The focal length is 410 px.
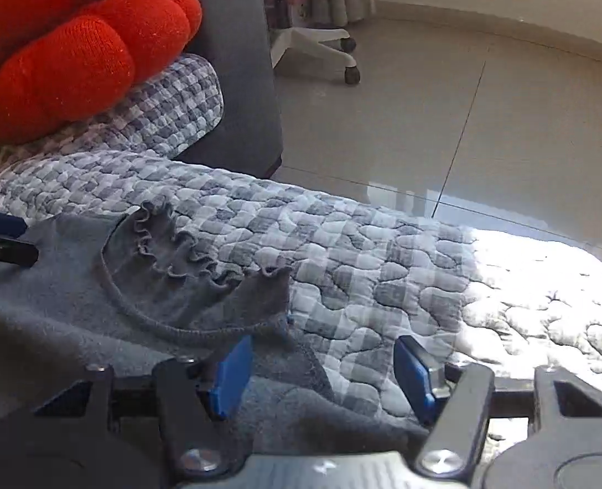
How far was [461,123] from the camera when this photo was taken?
1.12m

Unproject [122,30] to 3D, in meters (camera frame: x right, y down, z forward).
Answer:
(-0.217, -0.255, 0.414)

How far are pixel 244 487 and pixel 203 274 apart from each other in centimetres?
18.6

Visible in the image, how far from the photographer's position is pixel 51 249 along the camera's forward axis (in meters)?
0.26

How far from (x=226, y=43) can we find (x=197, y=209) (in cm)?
49.5

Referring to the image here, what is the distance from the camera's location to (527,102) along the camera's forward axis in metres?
1.20

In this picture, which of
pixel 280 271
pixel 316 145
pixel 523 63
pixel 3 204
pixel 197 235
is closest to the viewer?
pixel 280 271

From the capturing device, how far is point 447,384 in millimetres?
88

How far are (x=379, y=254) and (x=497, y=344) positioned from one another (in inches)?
3.40

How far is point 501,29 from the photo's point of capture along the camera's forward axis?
5.133ft

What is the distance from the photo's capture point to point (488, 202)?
34.43 inches

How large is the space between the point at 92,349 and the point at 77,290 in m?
0.10

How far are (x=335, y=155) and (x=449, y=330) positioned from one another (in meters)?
0.88

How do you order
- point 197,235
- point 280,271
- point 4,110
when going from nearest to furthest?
point 280,271
point 197,235
point 4,110

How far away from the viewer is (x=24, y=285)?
236mm

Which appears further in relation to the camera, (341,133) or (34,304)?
(341,133)

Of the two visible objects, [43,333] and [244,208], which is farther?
[244,208]

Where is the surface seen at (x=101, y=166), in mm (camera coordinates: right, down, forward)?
(-184, -71, 343)

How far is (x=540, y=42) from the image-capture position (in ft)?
4.93

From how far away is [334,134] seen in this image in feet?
3.60

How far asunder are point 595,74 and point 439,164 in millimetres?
1209

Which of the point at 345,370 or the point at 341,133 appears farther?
the point at 341,133

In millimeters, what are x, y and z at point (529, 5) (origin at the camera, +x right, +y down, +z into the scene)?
(1016, -1083, 1419)
